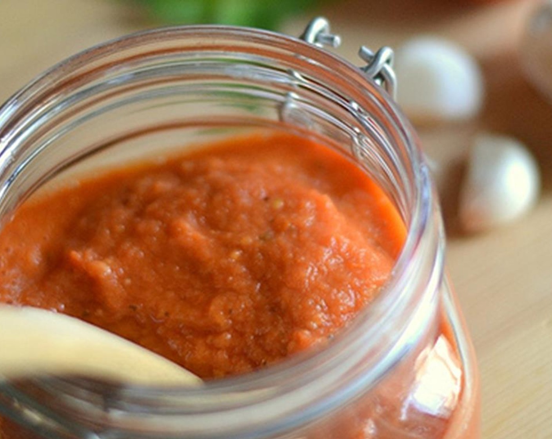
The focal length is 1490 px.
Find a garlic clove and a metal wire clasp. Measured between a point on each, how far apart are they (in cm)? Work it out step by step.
Garlic clove: pixel (497, 183), depth ≈ 37.8 cm
Metal wire clasp: pixel (372, 58), depth ≈ 31.7 cm
Offset across the image ≈ 4.4 cm
Depth offset = 37.8 - 31.7 = 6.1 cm
Straight-line distance = √(offset across the image² + depth offset²) = √(4.4² + 6.1²) = 7.5 cm
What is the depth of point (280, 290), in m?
0.293
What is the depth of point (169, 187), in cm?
32.1
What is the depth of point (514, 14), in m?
0.436
